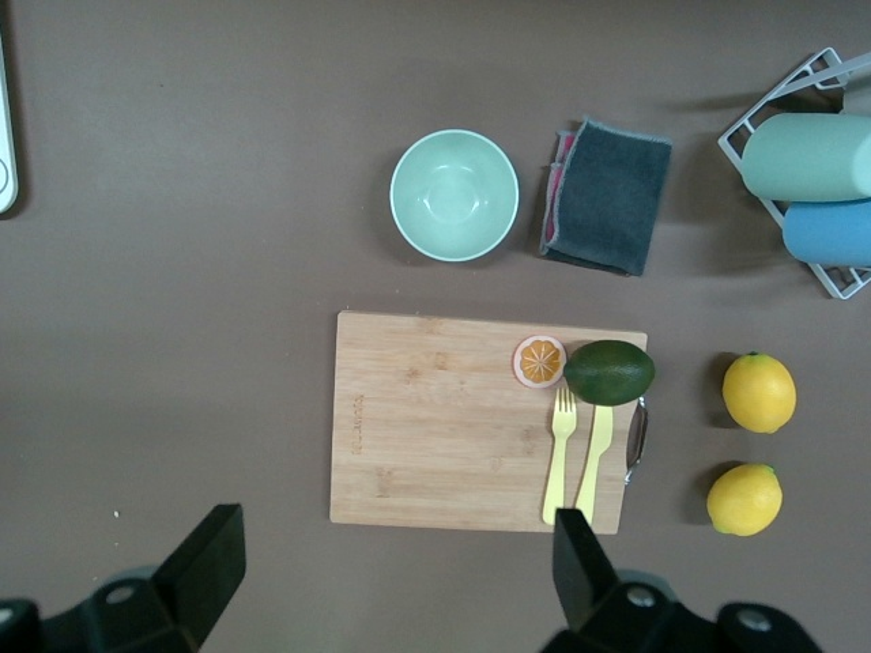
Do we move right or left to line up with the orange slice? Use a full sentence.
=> The side of the gripper that the orange slice is on is the right.
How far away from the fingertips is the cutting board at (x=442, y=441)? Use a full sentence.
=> The cutting board sits 0.417 metres from the gripper's fingertips.
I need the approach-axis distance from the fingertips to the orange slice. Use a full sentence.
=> Counting only the direction the gripper points, the orange slice is ahead of the jaw tips by 0.395 metres.
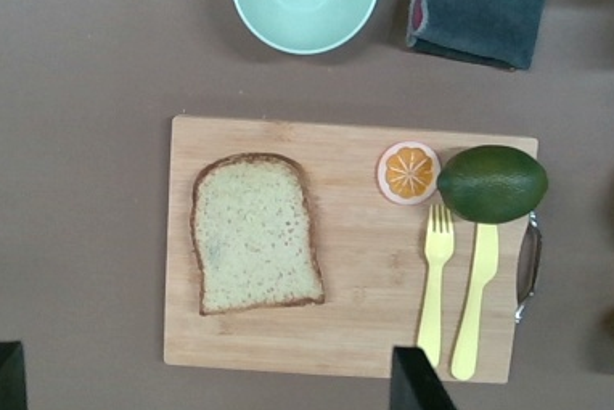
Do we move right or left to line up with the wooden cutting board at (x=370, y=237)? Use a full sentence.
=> The side of the gripper that the wooden cutting board is on is the right.
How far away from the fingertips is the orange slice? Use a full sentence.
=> The orange slice sits 0.423 metres from the gripper's fingertips.
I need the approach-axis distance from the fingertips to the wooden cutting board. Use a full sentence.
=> Counting only the direction the gripper points, the wooden cutting board is ahead of the jaw tips by 0.400 metres.
